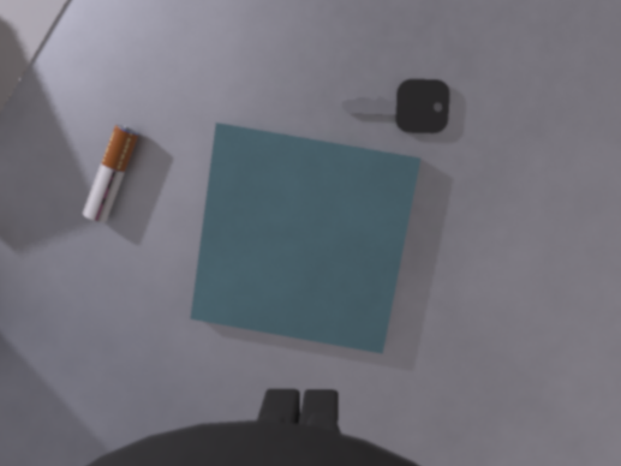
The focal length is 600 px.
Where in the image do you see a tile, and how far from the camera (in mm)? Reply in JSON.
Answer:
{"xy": [303, 237], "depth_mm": 272}

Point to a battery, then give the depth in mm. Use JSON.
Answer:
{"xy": [111, 173], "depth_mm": 273}

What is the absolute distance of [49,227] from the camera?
290 mm

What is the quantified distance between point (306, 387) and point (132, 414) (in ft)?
0.291

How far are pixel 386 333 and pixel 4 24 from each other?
22.0cm

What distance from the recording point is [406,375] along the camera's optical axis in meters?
0.285

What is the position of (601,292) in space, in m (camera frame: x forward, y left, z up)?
(0.270, -0.134, -0.027)

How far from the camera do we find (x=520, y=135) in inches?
10.36

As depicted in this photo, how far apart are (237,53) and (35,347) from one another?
17.3 cm

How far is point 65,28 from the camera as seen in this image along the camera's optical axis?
0.902 feet

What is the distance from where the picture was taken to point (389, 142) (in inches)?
10.59

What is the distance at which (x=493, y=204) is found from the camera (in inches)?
10.59

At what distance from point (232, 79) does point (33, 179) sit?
0.105 meters

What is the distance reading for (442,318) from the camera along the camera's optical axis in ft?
0.916

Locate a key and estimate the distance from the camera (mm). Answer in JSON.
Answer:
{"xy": [410, 106], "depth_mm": 262}

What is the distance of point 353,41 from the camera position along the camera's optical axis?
264mm

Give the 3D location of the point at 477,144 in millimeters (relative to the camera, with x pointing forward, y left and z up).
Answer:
(265, -74, 39)
